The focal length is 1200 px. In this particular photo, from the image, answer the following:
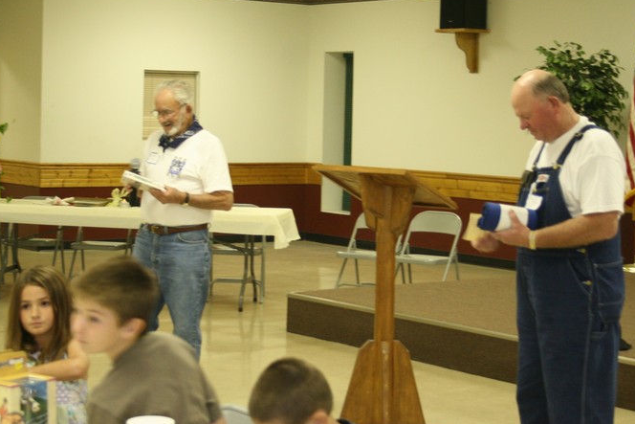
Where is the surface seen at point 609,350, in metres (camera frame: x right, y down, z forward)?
(1.02, 0.48, 4.21)

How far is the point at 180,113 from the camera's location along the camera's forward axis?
18.7 ft

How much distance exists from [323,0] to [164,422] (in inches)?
465

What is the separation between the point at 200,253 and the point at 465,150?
693cm

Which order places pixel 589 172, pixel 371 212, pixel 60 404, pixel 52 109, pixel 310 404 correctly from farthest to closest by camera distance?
pixel 52 109 > pixel 371 212 > pixel 589 172 > pixel 60 404 > pixel 310 404

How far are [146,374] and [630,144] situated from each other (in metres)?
7.83

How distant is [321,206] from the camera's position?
14.0 m

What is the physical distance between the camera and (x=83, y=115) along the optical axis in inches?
493

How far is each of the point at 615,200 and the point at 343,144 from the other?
399 inches

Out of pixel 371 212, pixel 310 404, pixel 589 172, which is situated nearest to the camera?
pixel 310 404

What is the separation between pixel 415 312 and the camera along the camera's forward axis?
24.9ft

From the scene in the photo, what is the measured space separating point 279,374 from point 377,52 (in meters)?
10.8

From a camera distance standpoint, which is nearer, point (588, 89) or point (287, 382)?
point (287, 382)

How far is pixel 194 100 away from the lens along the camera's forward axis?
13.2 m

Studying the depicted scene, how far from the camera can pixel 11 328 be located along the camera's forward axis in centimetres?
366

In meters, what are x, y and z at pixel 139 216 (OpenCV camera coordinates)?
(-1.31, 0.04, 8.79)

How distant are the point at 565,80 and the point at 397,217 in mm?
5425

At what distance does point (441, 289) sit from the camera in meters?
8.62

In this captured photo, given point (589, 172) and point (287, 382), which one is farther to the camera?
point (589, 172)

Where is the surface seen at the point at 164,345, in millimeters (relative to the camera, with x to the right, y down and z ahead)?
(-361, 315, 2818)

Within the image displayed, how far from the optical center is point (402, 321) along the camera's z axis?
749cm

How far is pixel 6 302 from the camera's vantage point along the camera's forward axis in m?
9.05

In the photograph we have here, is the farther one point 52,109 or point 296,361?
point 52,109
